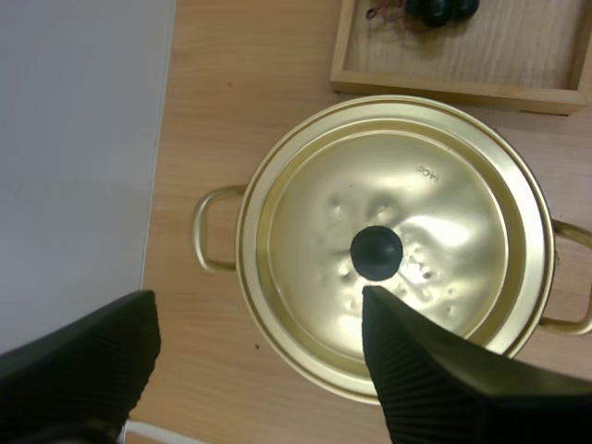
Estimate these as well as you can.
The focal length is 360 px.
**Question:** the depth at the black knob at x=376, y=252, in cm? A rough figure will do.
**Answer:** It's about 18 cm away.

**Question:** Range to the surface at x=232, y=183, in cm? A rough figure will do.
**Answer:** Around 30 cm.

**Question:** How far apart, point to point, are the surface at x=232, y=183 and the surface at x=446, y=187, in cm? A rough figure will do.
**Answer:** Around 17 cm, point to point.

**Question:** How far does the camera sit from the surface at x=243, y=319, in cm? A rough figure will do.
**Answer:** Maybe 30 cm.

